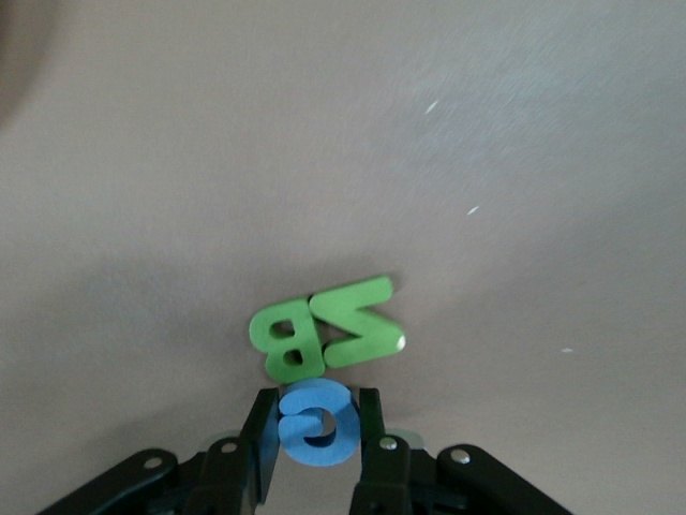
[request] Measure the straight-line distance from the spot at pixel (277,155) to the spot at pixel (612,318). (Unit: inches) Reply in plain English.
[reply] Straight-line distance, the spot at pixel (277,155) to the spot at pixel (612,318): 5.7 inches.
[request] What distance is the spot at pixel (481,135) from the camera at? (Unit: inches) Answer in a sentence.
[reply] The spot at pixel (481,135) lies at roughly 6.1 inches from the camera.
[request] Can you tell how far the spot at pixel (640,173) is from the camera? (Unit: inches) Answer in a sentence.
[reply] Measured from the camera, the spot at pixel (640,173) is 6.2 inches away.
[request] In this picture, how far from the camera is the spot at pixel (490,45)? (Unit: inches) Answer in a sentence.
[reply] Looking through the camera, the spot at pixel (490,45) is about 6.0 inches away.
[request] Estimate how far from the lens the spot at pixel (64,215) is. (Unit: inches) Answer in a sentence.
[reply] The estimated depth of the spot at pixel (64,215) from the camera is 6.3 inches.
